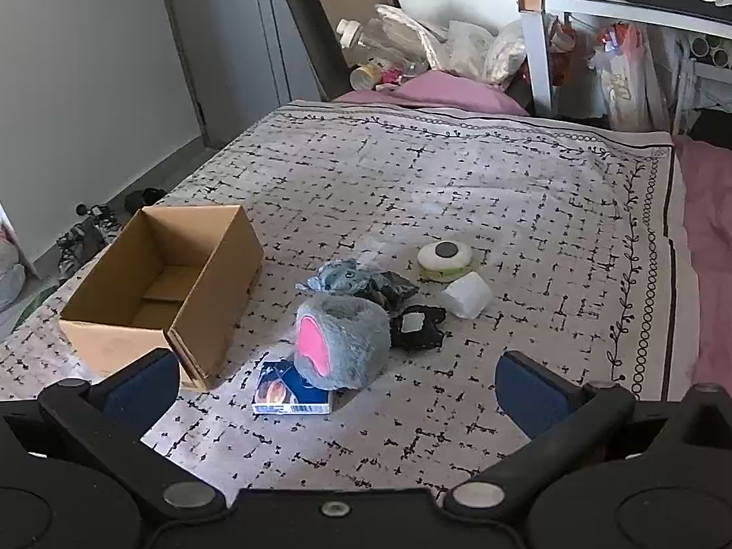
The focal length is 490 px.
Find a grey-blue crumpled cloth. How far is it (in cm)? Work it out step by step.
Pixel: (345, 278)
Edge pixels: (317, 271), (412, 296)
Span in the image = √((412 - 317)² + (296 - 271)²) = 98 px
Physical span ≈ 10.2 cm
Distance = focal length × physical span / span in the image = 490 × 10.2 / 98 = 51.0 cm
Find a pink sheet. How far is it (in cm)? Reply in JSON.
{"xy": [718, 235], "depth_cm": 48.5}
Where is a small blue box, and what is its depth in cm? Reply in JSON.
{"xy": [292, 390], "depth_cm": 42.6}
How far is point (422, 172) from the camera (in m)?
0.747
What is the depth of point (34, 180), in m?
1.431
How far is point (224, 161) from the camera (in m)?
0.871
